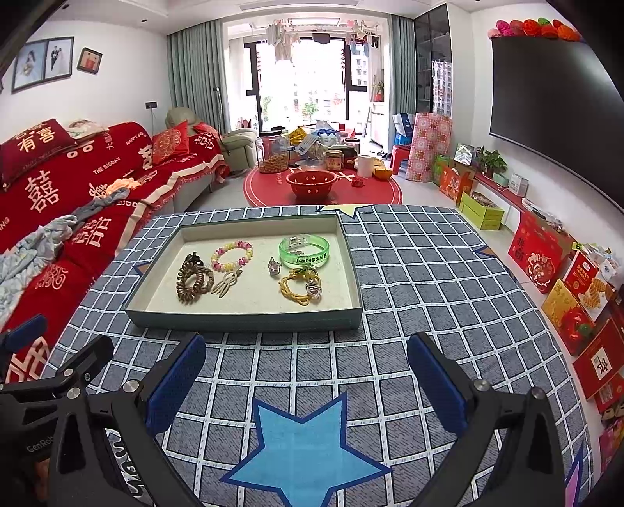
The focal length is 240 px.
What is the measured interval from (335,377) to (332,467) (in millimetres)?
88

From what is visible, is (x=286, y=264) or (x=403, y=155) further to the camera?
(x=403, y=155)

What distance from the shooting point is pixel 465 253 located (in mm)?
354

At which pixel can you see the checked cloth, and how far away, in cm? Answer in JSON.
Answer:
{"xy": [429, 273], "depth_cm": 31.9}

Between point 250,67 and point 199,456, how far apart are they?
16.525 feet

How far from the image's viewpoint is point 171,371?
0.233 ft

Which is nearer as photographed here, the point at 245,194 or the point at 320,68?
the point at 245,194

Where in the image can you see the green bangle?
(307, 251)

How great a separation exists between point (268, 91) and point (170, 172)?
3449 mm

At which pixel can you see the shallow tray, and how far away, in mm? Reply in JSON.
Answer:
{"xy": [249, 320], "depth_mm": 238}

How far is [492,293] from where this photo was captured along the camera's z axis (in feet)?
0.900

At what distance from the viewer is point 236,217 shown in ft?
1.600

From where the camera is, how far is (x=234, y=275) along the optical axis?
12.78 inches

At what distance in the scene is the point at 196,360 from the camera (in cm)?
9.0

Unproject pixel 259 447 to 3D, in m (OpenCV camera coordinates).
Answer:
(-0.039, 0.152, 0.157)

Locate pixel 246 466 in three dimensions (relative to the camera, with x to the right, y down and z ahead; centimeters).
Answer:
(-4.9, 16.4, 14.2)

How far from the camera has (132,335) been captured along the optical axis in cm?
24.6

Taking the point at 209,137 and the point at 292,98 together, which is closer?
the point at 209,137

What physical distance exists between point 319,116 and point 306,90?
0.582 metres

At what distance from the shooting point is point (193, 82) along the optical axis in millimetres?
2281
